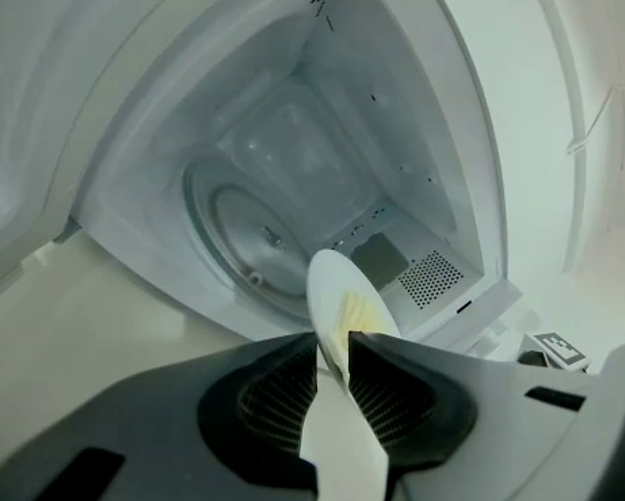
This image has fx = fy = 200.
how far away is the surface at (492, 276) from the camera in this shot
Use cm.
18.4 cm.

How far back from the lens is the surface at (449, 262)? Use cm.
22.1 cm.

How far is the surface at (423, 251) from the surface at (338, 216)? Use cm.
18.3 cm.

What's the straight distance from the surface at (492, 276) over to the surface at (449, 262)? Use cm.
5.4 cm.

closer one? the surface at (423, 251) / the surface at (338, 216)
The surface at (423, 251).

Which would the camera see as farther away: the surface at (172, 220) or the surface at (469, 300)?
The surface at (469, 300).

